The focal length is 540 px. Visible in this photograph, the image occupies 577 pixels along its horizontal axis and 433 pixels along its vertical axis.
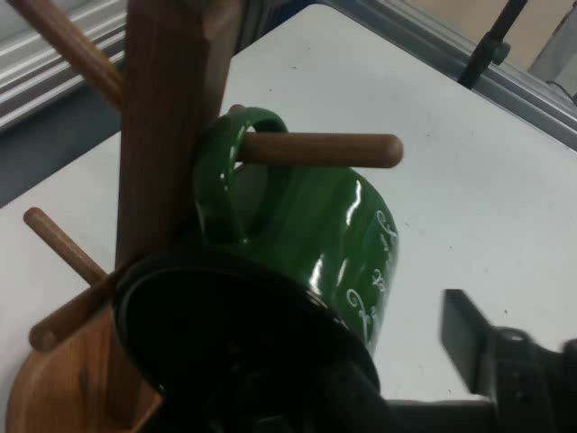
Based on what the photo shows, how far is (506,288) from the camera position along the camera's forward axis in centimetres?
55.3

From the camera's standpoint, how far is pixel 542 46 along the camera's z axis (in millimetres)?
986

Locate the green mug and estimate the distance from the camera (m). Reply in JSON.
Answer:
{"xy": [315, 225], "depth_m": 0.175}

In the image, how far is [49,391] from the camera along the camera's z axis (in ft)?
1.201

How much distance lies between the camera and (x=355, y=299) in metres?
0.168

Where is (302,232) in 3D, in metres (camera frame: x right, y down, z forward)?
(0.004, 0.005, 0.171)

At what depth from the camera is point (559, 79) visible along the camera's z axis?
1.012 meters

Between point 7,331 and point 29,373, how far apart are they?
0.047 meters

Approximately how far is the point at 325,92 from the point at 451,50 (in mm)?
348

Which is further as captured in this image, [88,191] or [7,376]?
[88,191]

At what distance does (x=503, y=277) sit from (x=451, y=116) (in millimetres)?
245

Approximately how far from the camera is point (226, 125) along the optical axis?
0.163 meters

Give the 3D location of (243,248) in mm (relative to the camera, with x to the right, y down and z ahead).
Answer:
(-13, 10, 161)

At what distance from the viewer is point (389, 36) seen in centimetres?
95.4

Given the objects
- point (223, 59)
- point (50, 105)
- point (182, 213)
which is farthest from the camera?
point (50, 105)

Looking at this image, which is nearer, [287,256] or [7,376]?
[287,256]

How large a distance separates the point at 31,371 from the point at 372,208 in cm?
28.6

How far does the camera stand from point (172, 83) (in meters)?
0.147
